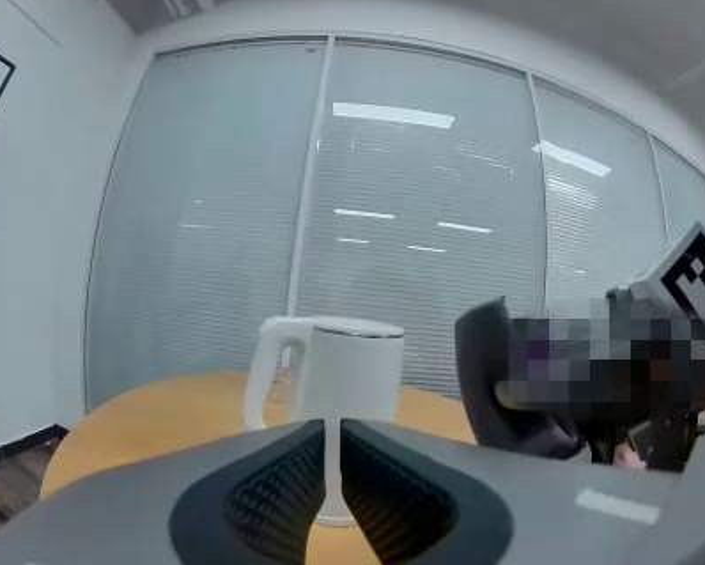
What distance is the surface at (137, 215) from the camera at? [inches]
41.5 inches
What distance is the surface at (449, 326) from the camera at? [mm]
1055 millimetres
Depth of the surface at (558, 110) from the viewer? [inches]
45.1 inches
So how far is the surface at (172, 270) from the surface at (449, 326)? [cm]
120.9 centimetres
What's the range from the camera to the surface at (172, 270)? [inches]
41.0 inches
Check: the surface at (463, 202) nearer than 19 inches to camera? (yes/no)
no
